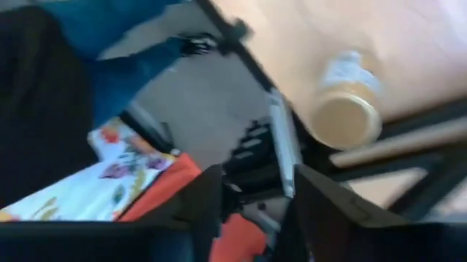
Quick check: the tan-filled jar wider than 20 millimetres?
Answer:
yes
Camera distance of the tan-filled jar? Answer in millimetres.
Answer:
198 millimetres, roughly.
